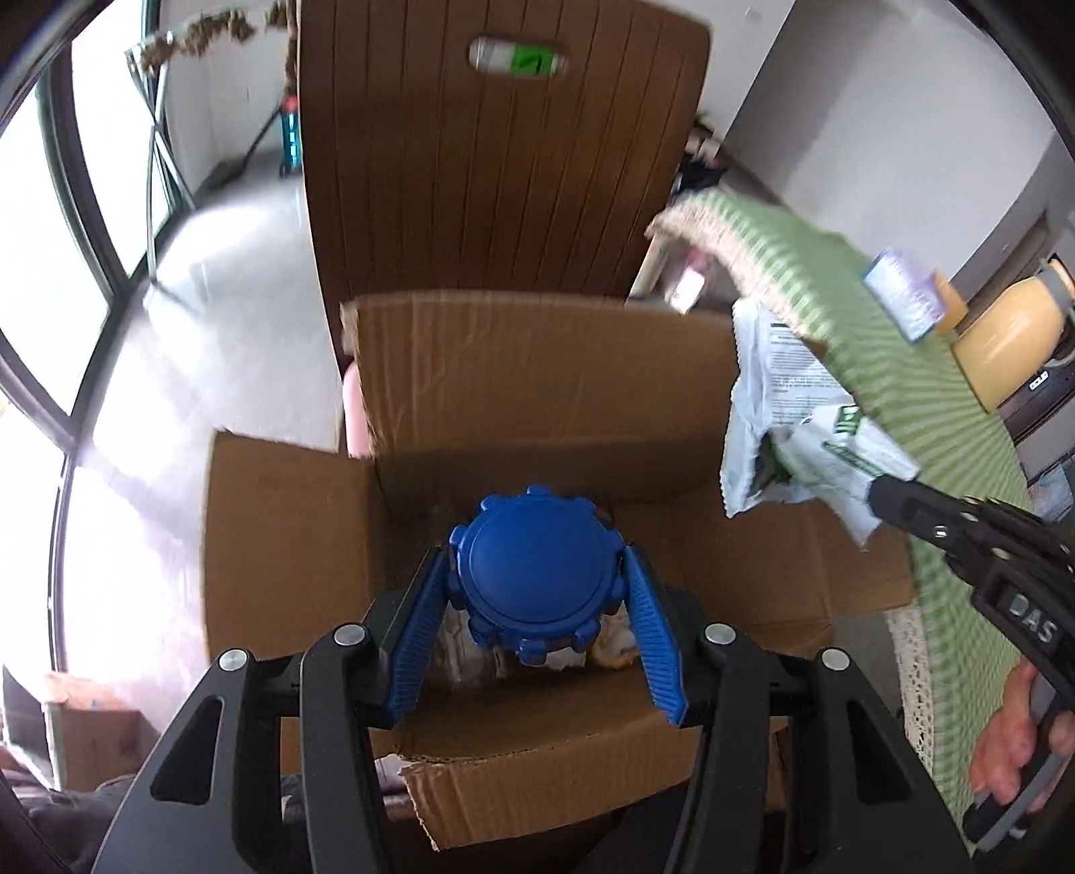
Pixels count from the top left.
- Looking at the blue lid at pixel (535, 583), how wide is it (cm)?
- 4.9cm.
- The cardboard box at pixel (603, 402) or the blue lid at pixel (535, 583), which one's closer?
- The blue lid.
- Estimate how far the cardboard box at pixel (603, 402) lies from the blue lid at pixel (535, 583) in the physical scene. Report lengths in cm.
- 12.9cm.
